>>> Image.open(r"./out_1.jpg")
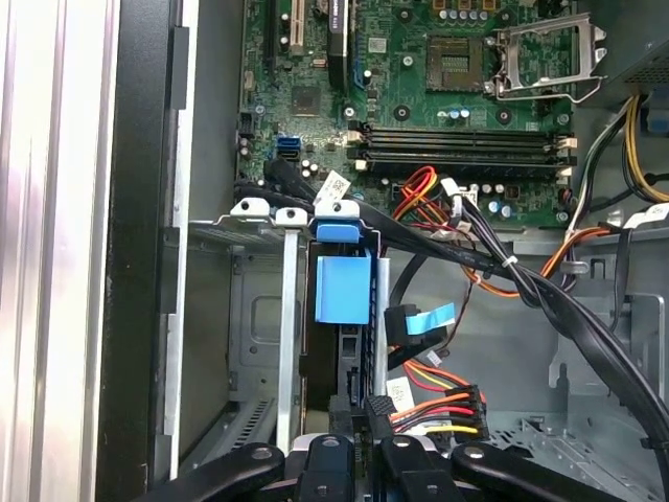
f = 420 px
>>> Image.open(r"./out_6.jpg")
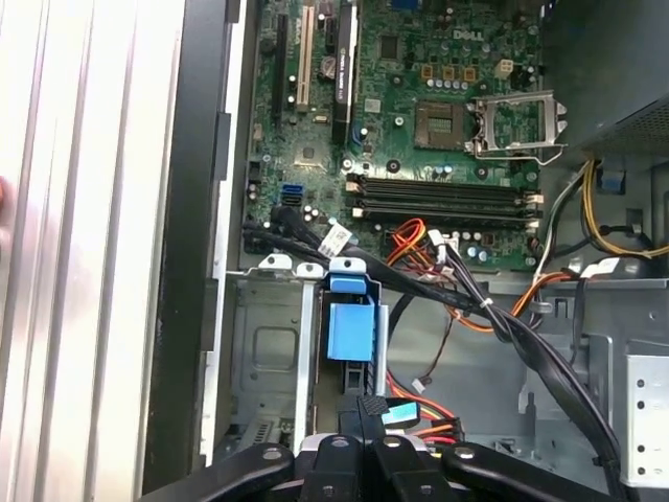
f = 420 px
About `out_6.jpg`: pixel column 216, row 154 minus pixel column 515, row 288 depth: -16.0cm
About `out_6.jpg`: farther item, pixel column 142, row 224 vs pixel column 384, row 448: pixel column 142, row 224
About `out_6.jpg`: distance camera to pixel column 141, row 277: 35.1cm
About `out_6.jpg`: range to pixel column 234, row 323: 34.4cm
